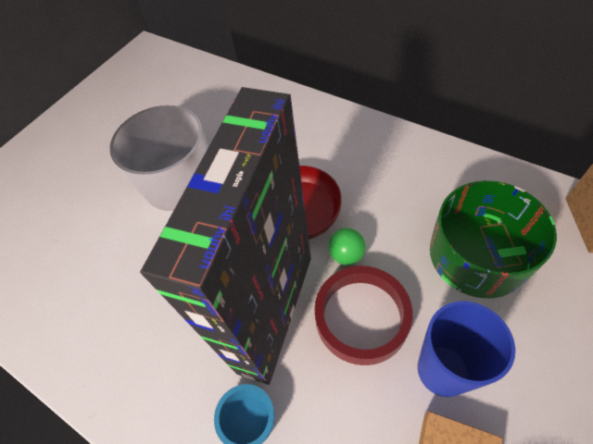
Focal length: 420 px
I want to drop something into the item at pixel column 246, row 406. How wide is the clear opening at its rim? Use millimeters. 43
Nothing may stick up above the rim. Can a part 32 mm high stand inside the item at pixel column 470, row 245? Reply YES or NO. YES
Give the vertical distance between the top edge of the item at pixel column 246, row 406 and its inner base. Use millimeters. 25
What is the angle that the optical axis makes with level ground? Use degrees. 58
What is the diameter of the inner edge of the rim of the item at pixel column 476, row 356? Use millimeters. 56
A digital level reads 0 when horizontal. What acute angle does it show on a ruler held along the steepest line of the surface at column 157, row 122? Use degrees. 88
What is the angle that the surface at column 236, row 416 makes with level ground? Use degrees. 0
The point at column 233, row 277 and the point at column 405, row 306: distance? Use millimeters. 218
